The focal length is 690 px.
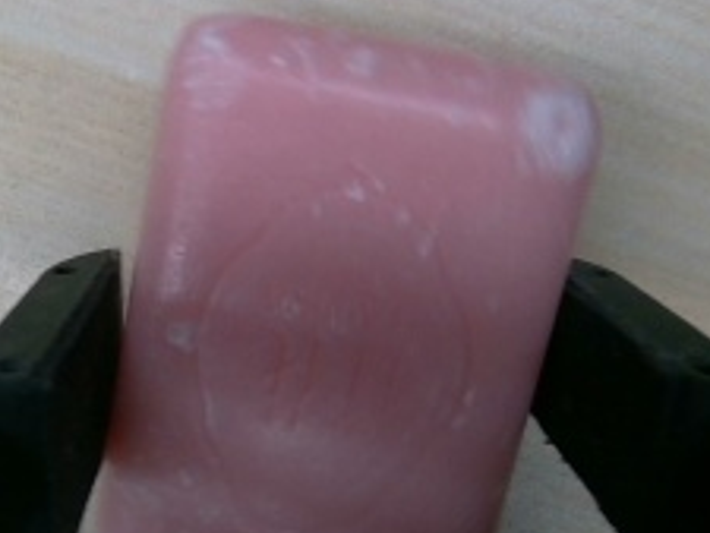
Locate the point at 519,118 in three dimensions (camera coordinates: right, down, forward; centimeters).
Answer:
(1.7, -1.6, 7.6)

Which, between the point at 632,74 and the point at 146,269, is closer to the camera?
the point at 146,269

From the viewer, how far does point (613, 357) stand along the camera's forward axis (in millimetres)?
79

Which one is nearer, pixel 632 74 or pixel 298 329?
pixel 298 329

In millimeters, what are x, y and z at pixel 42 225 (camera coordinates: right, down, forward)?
(-52, -7, 109)

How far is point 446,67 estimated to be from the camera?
0.250 feet

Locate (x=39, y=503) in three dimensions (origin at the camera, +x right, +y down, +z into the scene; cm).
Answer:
(-3.1, 2.4, 6.5)

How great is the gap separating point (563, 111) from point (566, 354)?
0.030m

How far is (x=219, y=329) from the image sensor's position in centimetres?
7.8

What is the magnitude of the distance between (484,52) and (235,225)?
0.055m

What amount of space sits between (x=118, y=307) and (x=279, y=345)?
2.4cm

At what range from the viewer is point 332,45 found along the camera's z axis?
0.075m

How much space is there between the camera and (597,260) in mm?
116

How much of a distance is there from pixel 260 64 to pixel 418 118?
1.8 centimetres

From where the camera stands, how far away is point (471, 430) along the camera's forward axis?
8.2cm

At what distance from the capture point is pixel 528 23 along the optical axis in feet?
0.355

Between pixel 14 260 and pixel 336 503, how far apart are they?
0.069 metres

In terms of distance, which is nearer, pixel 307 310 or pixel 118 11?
pixel 307 310

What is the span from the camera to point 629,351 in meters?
0.076

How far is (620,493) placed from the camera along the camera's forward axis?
7.9cm

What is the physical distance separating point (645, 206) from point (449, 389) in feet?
0.177
